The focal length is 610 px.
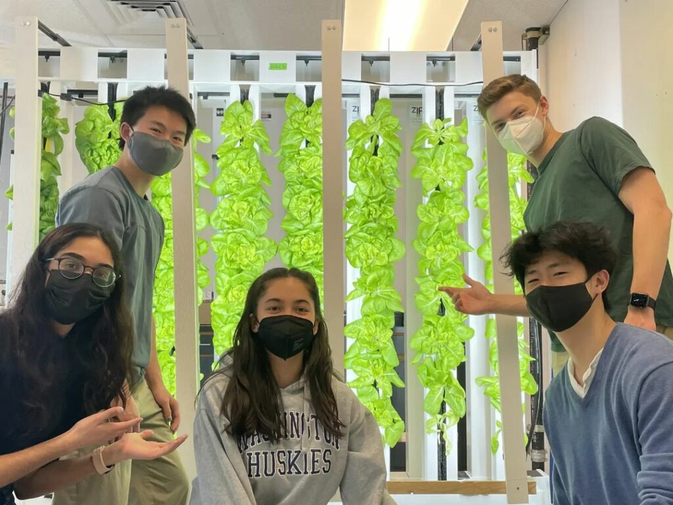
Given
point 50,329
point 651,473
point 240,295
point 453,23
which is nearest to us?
point 651,473

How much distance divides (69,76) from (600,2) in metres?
2.42

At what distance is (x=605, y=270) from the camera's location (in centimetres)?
148

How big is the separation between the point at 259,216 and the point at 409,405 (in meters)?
1.10

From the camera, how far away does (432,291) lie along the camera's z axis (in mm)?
2430

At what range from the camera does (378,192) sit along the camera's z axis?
7.84 ft

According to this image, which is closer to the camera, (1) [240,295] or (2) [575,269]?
(2) [575,269]

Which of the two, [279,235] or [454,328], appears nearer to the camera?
[454,328]

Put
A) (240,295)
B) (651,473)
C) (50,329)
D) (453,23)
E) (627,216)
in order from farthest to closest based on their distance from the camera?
1. (453,23)
2. (240,295)
3. (627,216)
4. (50,329)
5. (651,473)

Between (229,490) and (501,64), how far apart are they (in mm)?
1677

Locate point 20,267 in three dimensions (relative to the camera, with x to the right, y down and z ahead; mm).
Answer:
(-1122, 52, 2170)

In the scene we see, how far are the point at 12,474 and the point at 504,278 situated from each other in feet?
5.38

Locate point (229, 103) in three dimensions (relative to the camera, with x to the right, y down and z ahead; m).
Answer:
(-0.45, -0.63, 2.59)

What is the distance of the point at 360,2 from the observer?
8.76ft

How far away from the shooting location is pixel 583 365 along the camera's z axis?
1.46 m

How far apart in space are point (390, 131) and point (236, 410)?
50.4 inches

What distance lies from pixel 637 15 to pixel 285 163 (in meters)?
1.52

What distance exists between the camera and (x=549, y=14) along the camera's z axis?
3.60m

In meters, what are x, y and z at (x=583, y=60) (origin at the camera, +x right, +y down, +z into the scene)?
(1.27, -0.99, 3.14)

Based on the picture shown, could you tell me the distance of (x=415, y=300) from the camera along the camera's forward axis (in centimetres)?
247

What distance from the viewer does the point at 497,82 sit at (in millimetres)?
1977

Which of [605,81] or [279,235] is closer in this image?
[605,81]

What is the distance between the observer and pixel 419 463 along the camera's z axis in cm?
278
